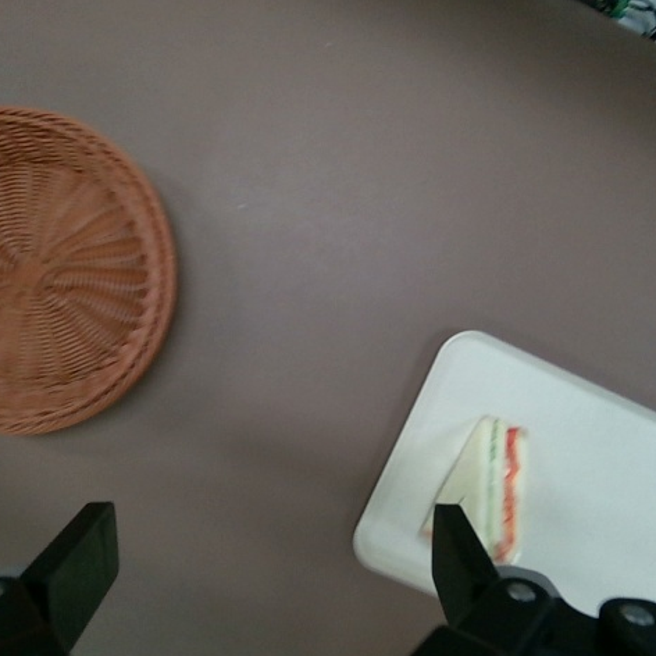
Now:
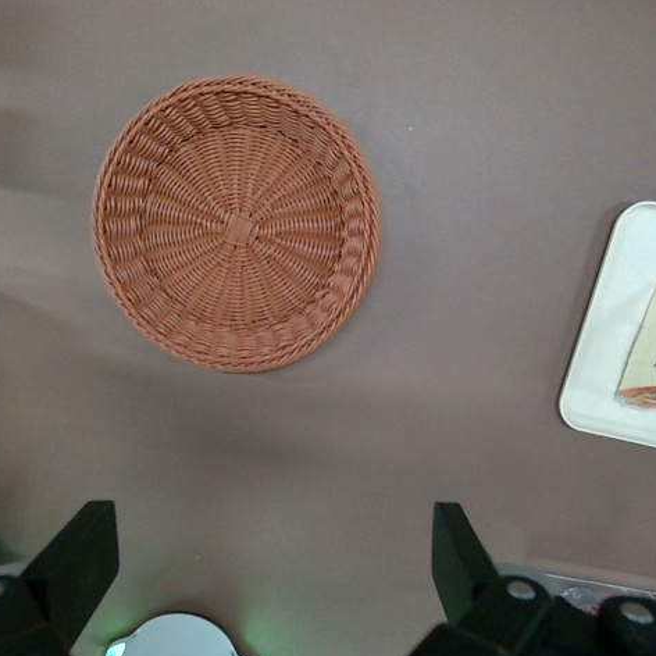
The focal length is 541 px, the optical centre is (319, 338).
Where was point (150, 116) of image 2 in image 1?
out of view
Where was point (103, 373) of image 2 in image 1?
out of view
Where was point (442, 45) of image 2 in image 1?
[288, 130]
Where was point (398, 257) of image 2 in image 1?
[205, 339]
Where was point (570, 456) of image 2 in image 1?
[362, 595]
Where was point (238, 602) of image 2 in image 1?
out of view
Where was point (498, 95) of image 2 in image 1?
[338, 191]
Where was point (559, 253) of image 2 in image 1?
[379, 368]
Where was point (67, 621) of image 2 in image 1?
on the gripper
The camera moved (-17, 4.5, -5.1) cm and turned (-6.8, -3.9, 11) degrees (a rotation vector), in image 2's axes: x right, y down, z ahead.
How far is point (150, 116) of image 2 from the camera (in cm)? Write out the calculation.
In image 1: out of view, so can't triangulate
Estimated depth: about 52.9 cm
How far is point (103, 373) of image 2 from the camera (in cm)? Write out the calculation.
In image 1: out of view, so can't triangulate
Estimated depth: about 62.9 cm
